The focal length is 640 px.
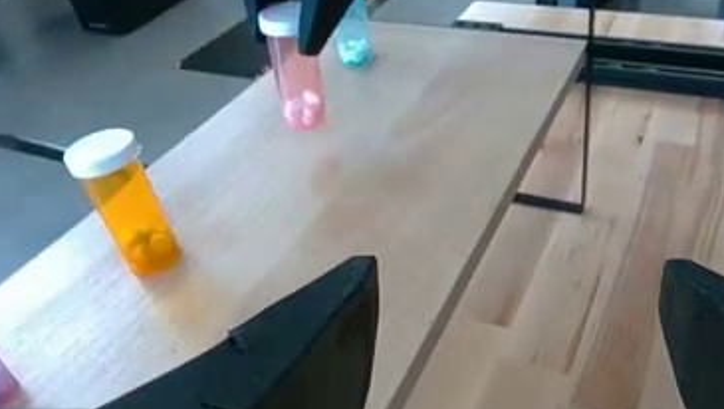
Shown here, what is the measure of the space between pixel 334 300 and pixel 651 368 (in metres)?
0.347

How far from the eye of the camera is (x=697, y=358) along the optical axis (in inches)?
3.41

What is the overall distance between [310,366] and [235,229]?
0.246m

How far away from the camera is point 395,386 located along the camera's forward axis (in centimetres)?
22.7

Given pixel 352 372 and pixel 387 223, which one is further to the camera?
pixel 387 223

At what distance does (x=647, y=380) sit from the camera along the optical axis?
0.366 metres

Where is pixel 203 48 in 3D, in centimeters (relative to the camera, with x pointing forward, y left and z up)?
(289.7, 66.8, 67.4)

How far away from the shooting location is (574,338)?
40.1 cm

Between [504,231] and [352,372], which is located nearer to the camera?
[352,372]

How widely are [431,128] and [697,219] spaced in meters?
0.248

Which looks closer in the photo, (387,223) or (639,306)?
(387,223)

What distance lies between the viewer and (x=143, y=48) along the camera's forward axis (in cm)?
299.9

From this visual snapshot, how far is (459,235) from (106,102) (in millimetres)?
2615

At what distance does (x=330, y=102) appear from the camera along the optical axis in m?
0.392

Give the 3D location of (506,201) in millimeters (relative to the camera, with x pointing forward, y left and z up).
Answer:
(299, -69, 1)

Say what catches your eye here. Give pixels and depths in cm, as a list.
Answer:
- pale green bottle [354,48]: 42.6 cm

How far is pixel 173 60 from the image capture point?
285.3 cm

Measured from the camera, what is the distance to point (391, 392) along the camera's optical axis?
22.5 cm
